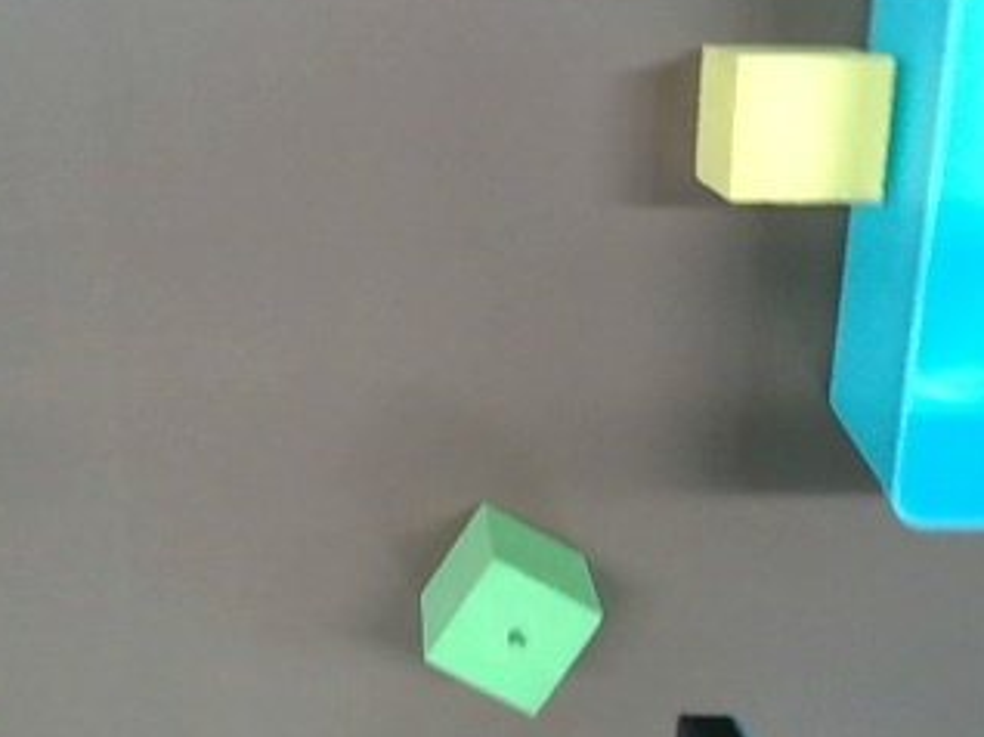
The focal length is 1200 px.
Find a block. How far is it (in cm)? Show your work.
Position in the image: (512, 611)
Edges: (469, 683), (550, 536)
Apparent size = √((550 − 469)² + (683 − 536)²) = 168 px
Physical size ≈ 8.0 cm
Depth = focal length × physical size / apparent size = 1200 × 8.0 / 168 = 57.1 cm
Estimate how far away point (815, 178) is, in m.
0.490
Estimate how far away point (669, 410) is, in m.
0.582
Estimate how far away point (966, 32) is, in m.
0.533
